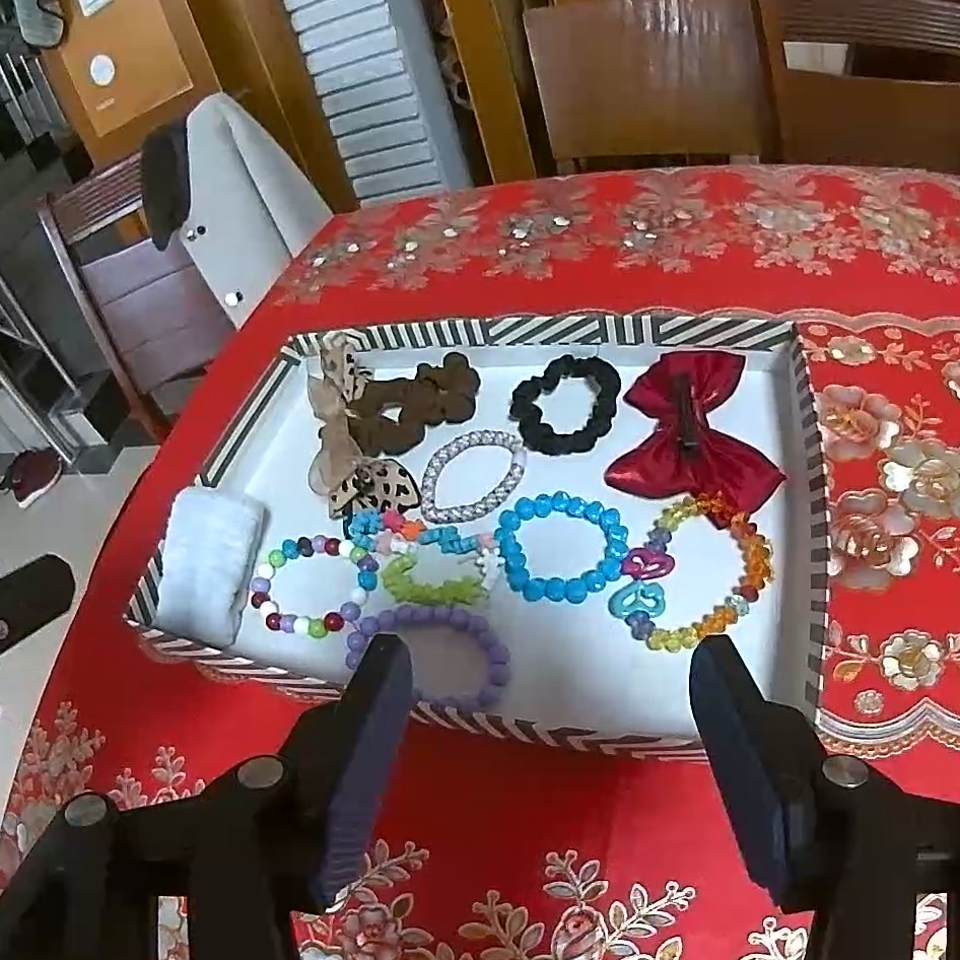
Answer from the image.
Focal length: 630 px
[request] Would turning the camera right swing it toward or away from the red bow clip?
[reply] toward
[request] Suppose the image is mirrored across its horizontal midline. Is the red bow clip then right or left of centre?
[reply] right
